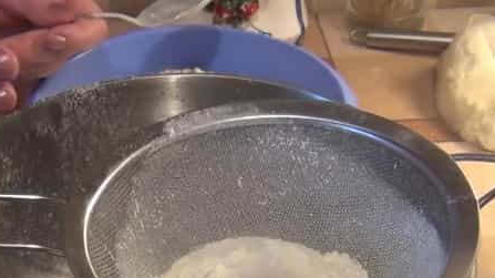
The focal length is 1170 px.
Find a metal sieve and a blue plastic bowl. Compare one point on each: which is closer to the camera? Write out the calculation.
Metal sieve: pixel (289, 204), depth ≈ 58.9 cm
Blue plastic bowl: pixel (200, 57), depth ≈ 69.5 cm
Depths: 58.9 < 69.5
Answer: metal sieve
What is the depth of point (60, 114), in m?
0.589
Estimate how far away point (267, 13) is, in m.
0.746
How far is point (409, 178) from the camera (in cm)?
52.8
